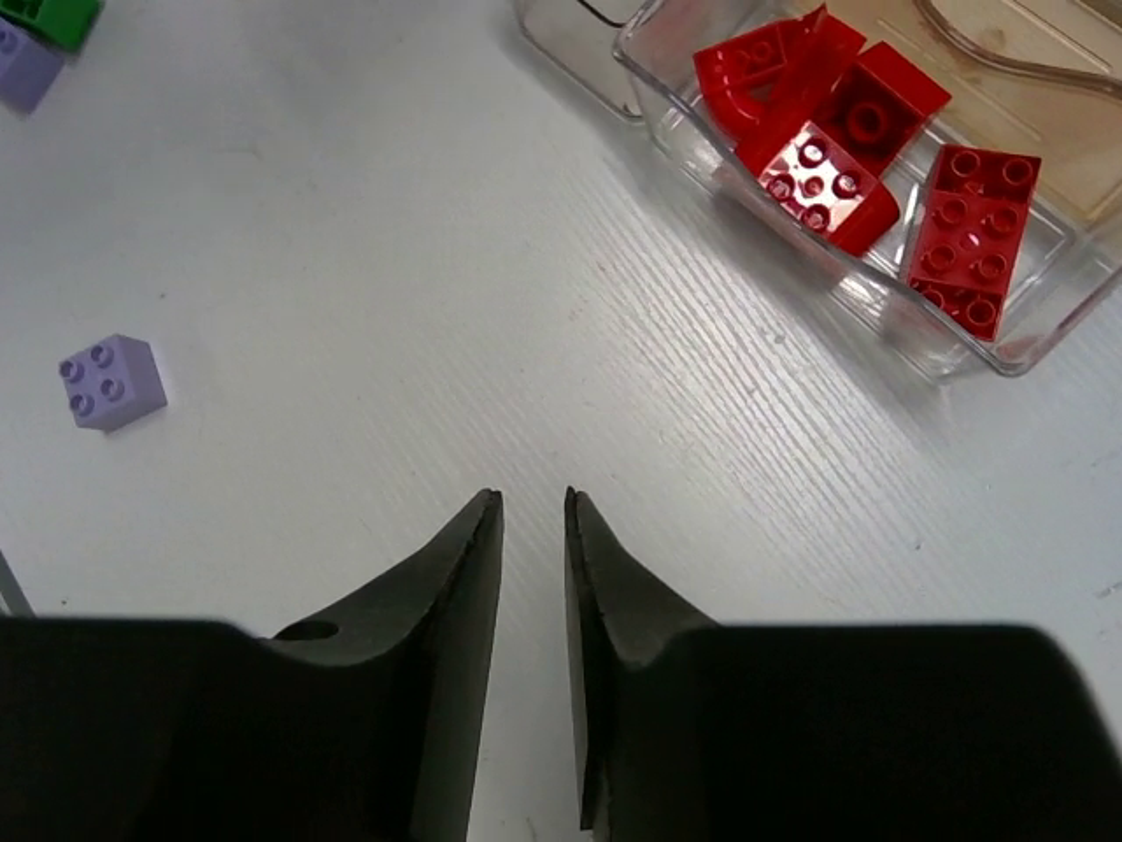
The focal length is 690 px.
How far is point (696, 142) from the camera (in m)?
0.276
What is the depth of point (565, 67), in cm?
28.9
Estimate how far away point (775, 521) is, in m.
0.257
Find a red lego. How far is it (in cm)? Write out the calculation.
Pixel: (816, 179)
Opposite edges: (780, 149), (879, 236)
Size in pixels = √((879 − 780)² + (236 − 149)²) = 132 px
True size ≈ 4.6 cm
Depth = focal length × true size ÷ size in pixels = 690 × 4.6 ÷ 132 = 24.0 cm
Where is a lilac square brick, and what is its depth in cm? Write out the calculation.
Pixel: (114, 386)
Opposite edges: (98, 342), (125, 424)
Size in pixels = √((125 − 98)² + (424 − 342)²) = 86 px
True size ≈ 3.7 cm
Depth = focal length × true size ÷ size in pixels = 690 × 3.7 ÷ 86 = 29.7 cm
